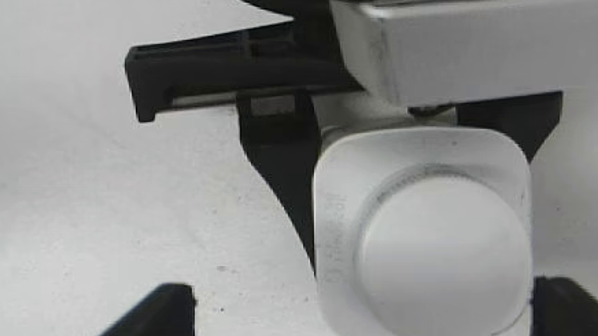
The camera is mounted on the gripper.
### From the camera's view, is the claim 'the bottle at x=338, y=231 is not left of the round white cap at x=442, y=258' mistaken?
yes

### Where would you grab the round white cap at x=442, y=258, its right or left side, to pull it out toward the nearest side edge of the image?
right

